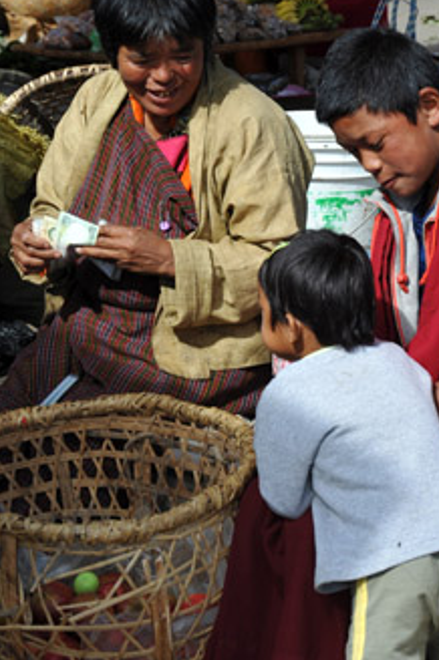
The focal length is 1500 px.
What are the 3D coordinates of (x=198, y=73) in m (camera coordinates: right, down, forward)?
(-0.04, -0.54, 3.10)

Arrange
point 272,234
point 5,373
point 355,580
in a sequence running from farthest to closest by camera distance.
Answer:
point 5,373 → point 272,234 → point 355,580

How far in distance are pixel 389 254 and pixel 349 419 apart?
1.54 feet

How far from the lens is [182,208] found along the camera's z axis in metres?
3.17

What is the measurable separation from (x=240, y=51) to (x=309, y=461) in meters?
4.55

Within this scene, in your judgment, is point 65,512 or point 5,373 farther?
point 5,373

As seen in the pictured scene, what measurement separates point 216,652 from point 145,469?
619mm

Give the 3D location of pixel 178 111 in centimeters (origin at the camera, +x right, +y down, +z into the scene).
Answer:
(-9, -47, 320)

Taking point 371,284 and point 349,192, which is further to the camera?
point 349,192

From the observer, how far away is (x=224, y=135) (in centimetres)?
312

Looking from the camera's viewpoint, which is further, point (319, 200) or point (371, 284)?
point (319, 200)

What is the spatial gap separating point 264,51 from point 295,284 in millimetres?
4870

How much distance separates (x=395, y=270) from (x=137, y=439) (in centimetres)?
72

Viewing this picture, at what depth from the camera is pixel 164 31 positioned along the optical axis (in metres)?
2.97

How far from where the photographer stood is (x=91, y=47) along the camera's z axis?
22.4 ft

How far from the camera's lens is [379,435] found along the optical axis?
2.53 meters

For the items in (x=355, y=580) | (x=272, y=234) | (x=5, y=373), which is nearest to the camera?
(x=355, y=580)

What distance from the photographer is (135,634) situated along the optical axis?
2810 millimetres

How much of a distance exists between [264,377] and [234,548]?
64cm

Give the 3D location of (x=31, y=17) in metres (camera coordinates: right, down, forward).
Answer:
(-1.08, -1.79, 8.48)

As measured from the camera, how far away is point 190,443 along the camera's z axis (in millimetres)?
3175

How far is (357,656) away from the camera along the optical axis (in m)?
2.52

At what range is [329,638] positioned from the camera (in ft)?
8.66
